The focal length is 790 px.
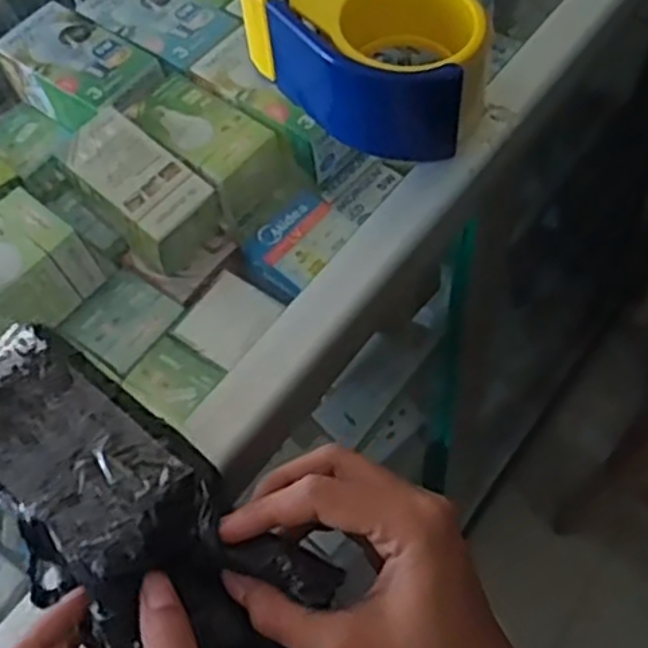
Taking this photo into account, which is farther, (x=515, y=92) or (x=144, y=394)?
(x=144, y=394)

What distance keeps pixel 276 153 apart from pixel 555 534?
113.6cm

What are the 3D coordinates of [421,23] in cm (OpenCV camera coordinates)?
(5.2, -16.0, 41.6)

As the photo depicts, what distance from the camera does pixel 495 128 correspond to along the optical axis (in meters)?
0.43

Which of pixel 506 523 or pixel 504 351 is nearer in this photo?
pixel 504 351

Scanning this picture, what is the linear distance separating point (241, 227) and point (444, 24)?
0.23 meters

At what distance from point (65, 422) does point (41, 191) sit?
0.34 metres

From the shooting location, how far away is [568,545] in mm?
1463

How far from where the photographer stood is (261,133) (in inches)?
21.50

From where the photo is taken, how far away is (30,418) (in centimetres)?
31.1

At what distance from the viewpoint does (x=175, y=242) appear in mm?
528

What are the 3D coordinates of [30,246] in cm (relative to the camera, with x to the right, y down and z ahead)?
(-18.4, -4.9, 50.7)

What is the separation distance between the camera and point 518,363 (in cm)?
111.5

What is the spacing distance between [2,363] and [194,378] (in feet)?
0.66

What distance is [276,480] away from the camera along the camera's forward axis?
1.008ft

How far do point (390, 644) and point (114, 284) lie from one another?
36.1 cm

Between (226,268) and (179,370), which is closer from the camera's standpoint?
(179,370)

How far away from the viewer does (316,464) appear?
1.006 feet

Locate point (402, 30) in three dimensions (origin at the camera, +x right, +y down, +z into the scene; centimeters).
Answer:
(4.2, -15.7, 41.9)

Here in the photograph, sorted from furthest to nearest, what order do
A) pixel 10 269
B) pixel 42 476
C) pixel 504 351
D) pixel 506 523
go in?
pixel 506 523
pixel 504 351
pixel 10 269
pixel 42 476

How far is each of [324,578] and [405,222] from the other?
0.19 meters

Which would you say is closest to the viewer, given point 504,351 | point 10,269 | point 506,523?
point 10,269

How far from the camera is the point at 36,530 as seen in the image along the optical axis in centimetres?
29.6
